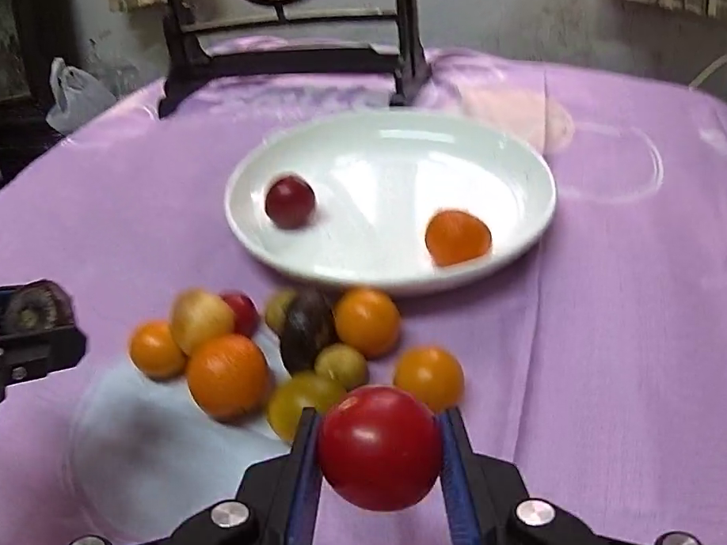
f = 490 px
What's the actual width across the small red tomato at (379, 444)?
1.1 in
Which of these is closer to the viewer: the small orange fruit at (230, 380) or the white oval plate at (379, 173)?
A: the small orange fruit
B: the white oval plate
A
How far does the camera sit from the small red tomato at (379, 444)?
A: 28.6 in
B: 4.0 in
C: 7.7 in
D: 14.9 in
B
